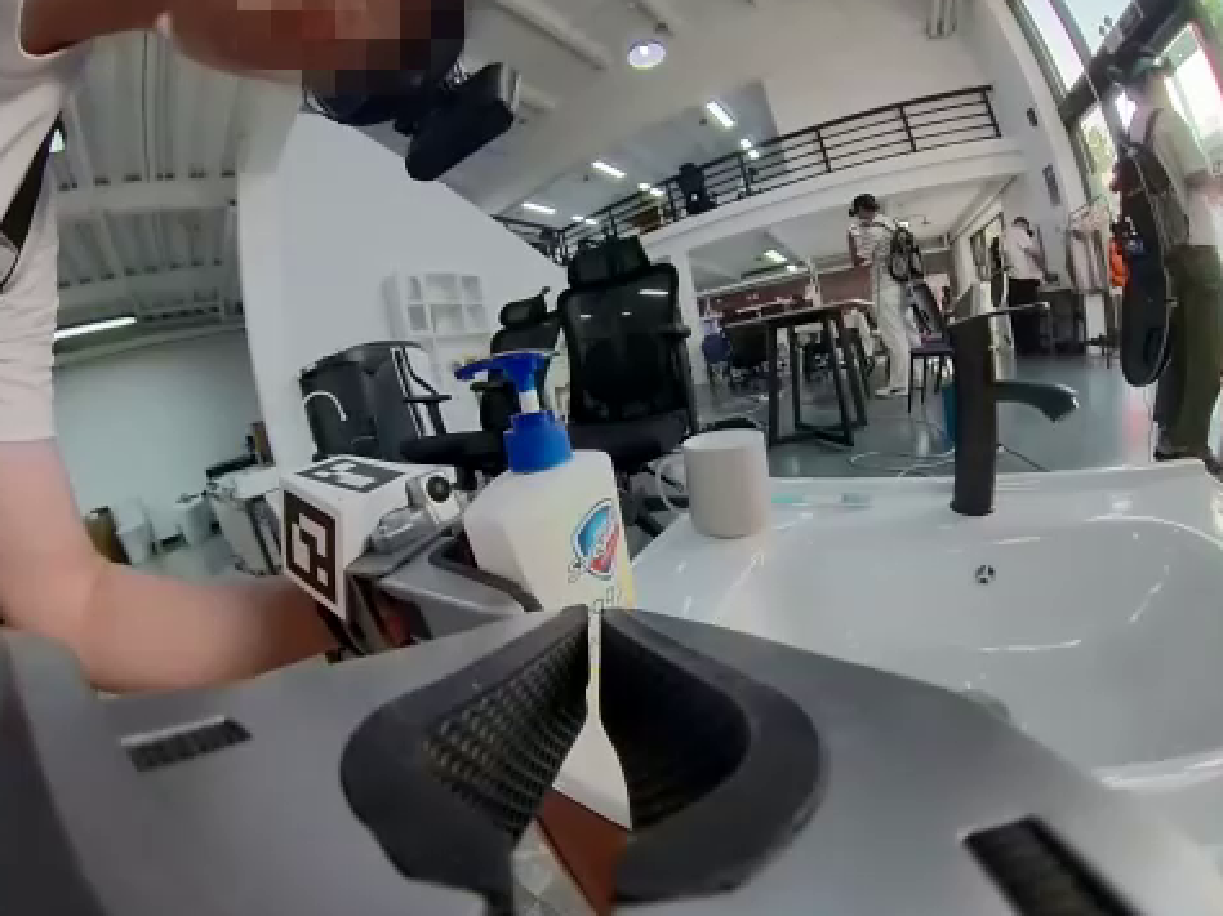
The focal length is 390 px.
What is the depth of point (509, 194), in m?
7.645
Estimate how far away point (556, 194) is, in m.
7.814
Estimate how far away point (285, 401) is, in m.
2.025
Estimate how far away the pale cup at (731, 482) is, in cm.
39.0
